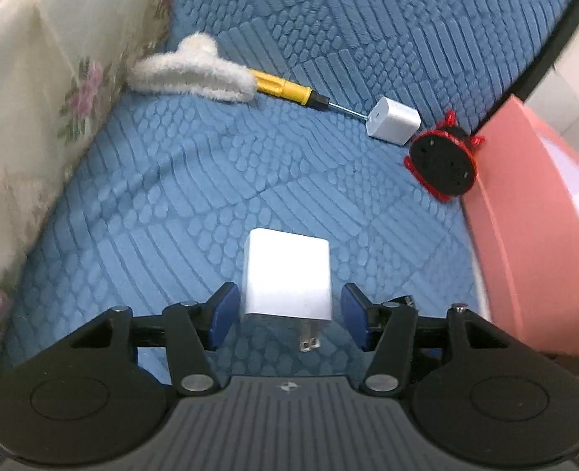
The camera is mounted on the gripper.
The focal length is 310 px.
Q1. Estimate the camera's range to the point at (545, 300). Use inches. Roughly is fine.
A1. ~8 in.

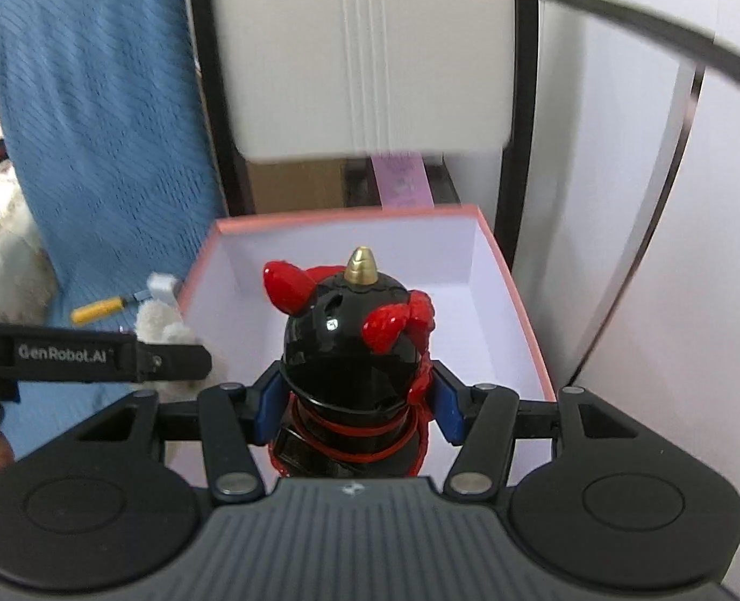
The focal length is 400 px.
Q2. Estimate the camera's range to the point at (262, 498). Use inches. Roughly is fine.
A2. ~2 in.

